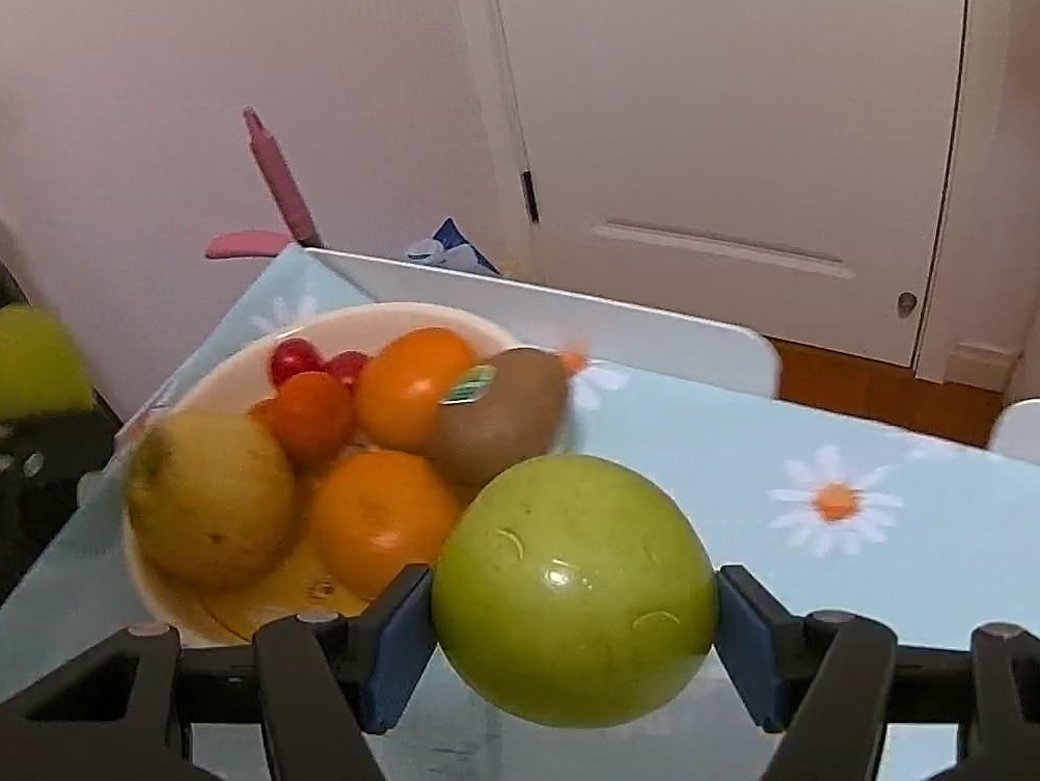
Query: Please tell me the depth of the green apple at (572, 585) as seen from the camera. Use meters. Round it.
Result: 0.12
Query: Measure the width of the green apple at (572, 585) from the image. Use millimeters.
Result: 47
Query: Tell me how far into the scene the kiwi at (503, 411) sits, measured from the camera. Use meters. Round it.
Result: 0.28
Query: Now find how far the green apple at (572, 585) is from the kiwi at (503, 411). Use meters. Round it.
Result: 0.17
